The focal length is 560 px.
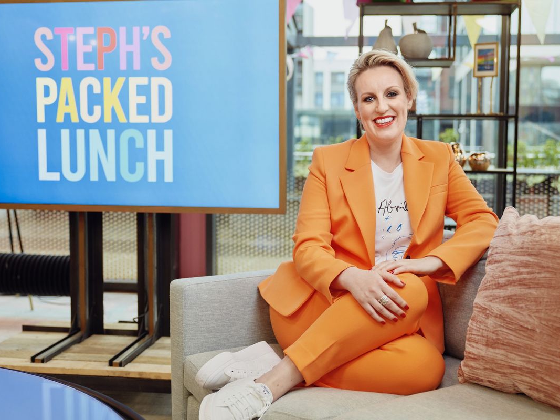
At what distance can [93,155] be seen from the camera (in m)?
2.24

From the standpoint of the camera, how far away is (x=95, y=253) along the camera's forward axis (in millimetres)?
2435

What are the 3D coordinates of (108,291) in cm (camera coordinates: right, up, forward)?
(-104, -49, 343)

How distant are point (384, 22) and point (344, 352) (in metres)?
2.46

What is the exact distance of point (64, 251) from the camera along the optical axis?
3.41 m

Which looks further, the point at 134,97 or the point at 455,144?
the point at 455,144

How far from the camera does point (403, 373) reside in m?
1.31

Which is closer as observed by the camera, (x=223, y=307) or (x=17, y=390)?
(x=17, y=390)

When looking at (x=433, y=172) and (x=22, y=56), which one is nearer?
(x=433, y=172)

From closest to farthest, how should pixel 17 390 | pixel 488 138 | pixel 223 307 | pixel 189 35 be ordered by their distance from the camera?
pixel 17 390 → pixel 223 307 → pixel 189 35 → pixel 488 138

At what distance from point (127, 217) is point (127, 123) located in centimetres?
118

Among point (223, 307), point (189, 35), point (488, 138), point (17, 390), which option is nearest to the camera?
point (17, 390)

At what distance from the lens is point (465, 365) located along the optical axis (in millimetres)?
1289

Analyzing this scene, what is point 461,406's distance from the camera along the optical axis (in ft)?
3.72

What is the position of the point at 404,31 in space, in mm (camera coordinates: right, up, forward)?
(716, 1024, 3220)

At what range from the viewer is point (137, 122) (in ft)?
7.23

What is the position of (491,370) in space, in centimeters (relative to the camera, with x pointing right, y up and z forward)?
(46, -35, 122)

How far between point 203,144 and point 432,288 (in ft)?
3.57

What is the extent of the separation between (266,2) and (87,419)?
5.38 ft

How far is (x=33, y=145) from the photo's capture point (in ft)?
7.41

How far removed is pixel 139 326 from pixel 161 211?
543mm

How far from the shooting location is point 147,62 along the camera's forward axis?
2186 millimetres

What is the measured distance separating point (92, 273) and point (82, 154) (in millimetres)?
537
